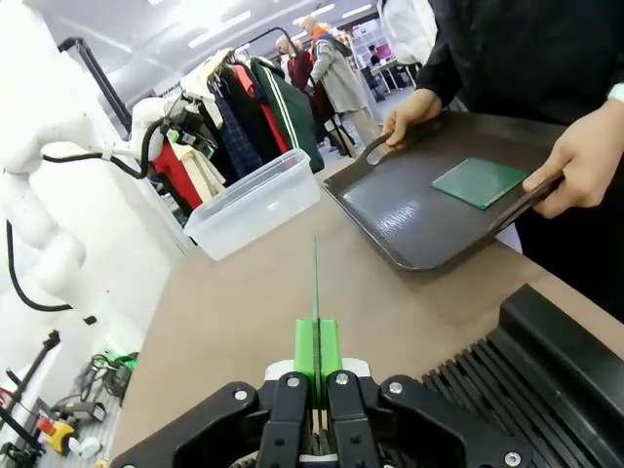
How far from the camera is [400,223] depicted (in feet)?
1.45

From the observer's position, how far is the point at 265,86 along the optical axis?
5.646 feet

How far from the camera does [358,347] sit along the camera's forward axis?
13.52 inches

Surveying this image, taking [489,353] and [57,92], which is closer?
[489,353]

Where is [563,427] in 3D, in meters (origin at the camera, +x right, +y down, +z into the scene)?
(0.162, 0.119, 0.163)

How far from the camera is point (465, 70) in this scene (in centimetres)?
46.3

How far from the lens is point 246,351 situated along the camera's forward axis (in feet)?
1.43

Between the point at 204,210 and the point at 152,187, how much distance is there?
5.072 feet

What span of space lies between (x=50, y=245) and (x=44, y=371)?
21.59 inches

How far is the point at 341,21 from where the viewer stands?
662.1cm

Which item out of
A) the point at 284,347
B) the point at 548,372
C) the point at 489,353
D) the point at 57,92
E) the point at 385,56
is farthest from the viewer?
the point at 385,56

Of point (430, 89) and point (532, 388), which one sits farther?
point (430, 89)

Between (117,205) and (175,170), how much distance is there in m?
0.42

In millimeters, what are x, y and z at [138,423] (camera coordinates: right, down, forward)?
(-240, 249, 401)

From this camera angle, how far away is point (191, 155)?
1.83 meters

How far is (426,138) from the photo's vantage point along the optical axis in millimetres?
608

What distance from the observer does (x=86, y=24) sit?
2072 mm

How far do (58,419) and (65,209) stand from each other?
1.37m

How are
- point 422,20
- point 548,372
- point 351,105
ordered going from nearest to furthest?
1. point 548,372
2. point 422,20
3. point 351,105

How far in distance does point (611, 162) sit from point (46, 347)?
5.398 ft

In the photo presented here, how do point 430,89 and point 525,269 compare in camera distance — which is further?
point 430,89

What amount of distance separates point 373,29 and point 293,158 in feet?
25.28

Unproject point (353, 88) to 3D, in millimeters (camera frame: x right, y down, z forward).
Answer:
(375, -1420, 3012)
